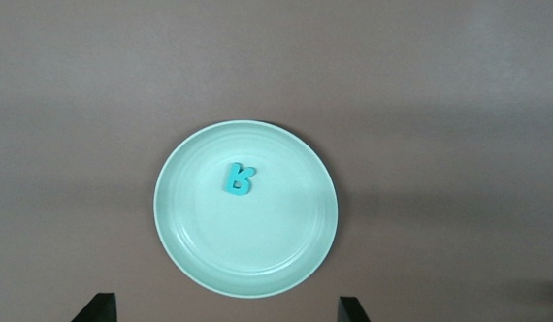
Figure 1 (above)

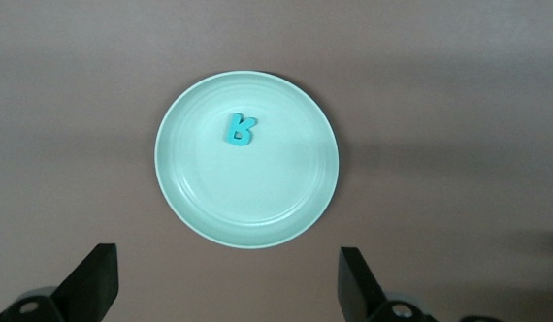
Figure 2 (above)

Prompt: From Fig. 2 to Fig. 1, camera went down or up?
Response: up

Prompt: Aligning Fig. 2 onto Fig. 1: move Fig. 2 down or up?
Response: down

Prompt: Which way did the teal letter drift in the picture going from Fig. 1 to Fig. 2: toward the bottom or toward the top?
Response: toward the top

